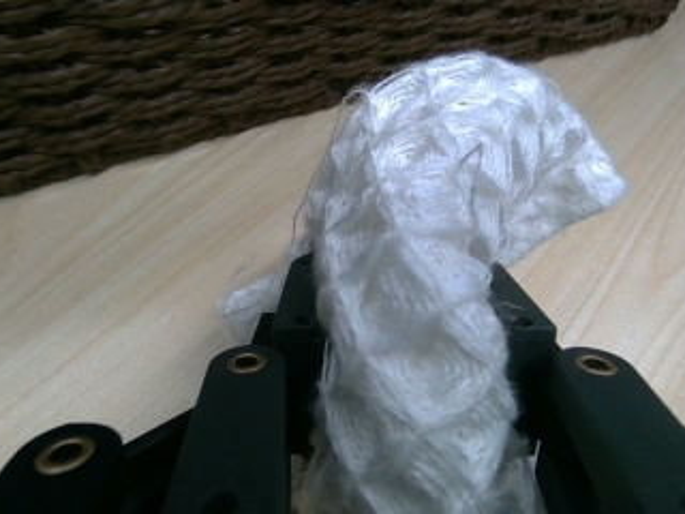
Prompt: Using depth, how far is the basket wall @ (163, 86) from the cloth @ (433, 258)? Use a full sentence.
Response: Going straight from the basket wall @ (163, 86) to the cloth @ (433, 258) covers 13 centimetres.

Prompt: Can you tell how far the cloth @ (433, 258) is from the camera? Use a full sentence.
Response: From the lens, the cloth @ (433, 258) is about 7 centimetres away.

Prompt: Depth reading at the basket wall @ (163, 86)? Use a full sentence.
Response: The camera is separated from the basket wall @ (163, 86) by 16 centimetres.

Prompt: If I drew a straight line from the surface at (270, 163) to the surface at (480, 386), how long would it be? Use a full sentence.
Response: Measured in 3D, the distance from the surface at (270, 163) to the surface at (480, 386) is 14 centimetres.

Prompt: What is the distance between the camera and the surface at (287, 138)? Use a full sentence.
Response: The surface at (287, 138) is at a depth of 19 centimetres.

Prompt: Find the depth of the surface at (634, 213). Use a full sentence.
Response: The camera sees the surface at (634, 213) at a depth of 18 centimetres.

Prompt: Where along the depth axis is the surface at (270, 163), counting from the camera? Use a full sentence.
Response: The surface at (270, 163) lies at roughly 18 centimetres from the camera.

